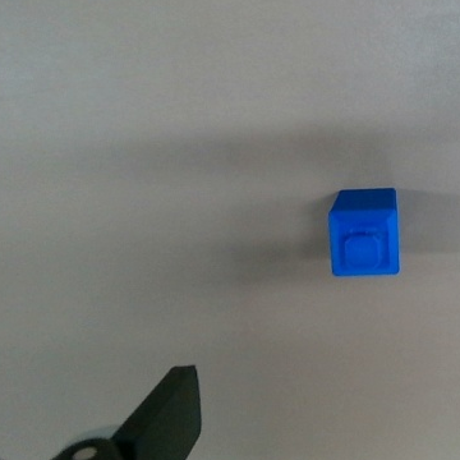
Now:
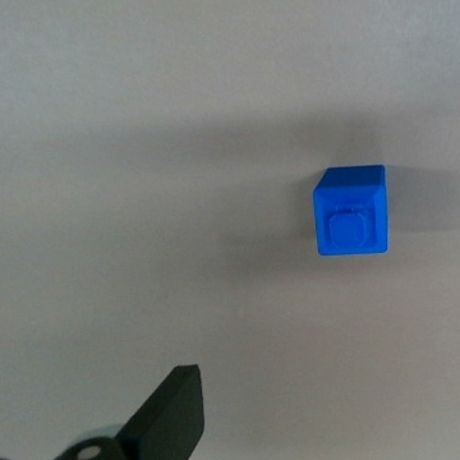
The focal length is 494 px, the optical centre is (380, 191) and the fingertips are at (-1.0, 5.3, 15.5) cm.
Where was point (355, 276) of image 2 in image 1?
[366, 295]
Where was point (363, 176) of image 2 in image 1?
[377, 201]
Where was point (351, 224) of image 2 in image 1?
[366, 247]
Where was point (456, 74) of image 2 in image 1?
out of view
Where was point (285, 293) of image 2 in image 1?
[296, 310]
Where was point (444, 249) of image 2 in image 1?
[453, 269]
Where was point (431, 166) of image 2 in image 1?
[440, 190]
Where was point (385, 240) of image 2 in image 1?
[397, 262]
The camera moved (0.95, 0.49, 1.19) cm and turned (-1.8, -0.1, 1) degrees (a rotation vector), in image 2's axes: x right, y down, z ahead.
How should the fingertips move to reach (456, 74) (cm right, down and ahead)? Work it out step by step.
In image 1: out of view, so can't triangulate
Depth ≈ 35.7 cm
Right of the camera = (x - centre x) · depth / focal length = (456 - 380) · 35.7 / 494 = 5.5 cm
Down from the camera = (y - centre y) · depth / focal length = (74 - 191) · 35.7 / 494 = -8.5 cm
From the fingertips = (right, down, depth) - fingertips = (5.5, -8.5, 35.7) - (-1.0, 5.3, 15.5) = (6.5, -13.8, 20.2) cm
Is that point where the fingertips would close? no
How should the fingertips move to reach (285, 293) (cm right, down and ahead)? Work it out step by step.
In image 1: (296, 310)
Lens distortion: small
Without the rotation = (296, 310) rotated by (1.8, 0.1, -1) degrees = (299, 295)
Disparity in x = 299 - 285 = 14 px
Pixels from centre = 299 - 380 = -81 px
Depth = (focal length · move right - pixels from centre · move ahead) / disparity = (494 · 0.95 - (-81) · 1.19) / 14 = (469.3 - (-96.39)) / 14 = 565.69 / 14 = 40.4 cm
Right of the camera = (x - centre x) · depth / focal length = (285 - 380) · 40.4 / 494 = -7.8 cm
Down from the camera = (y - centre y) · depth / focal length = (293 - 191) · 40.4 / 494 = 8.3 cm
From the fingertips = (right, down, depth) - fingertips = (-7.8, 8.3, 40.4) - (-1.0, 5.3, 15.5) = (-6.8, 3.0, 24.9) cm
Is that point where the fingertips would close? no
